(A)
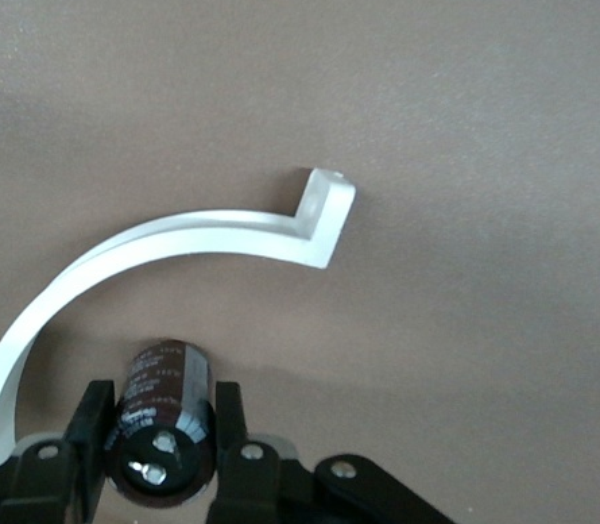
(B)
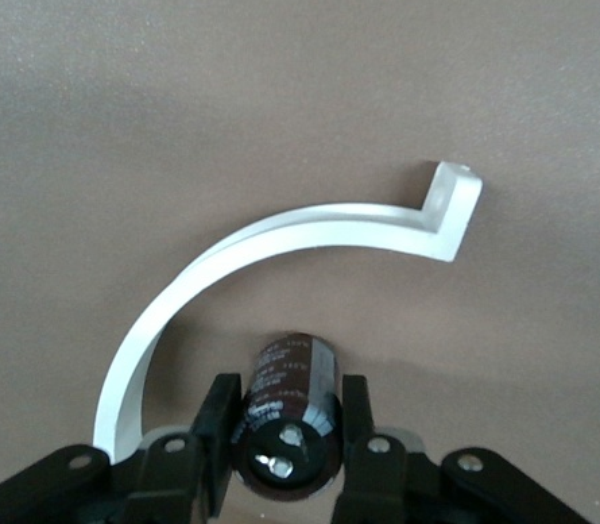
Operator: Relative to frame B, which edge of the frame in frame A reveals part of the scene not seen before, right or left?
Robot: right
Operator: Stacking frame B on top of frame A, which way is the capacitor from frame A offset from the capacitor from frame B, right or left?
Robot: left
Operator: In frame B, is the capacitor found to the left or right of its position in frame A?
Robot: right
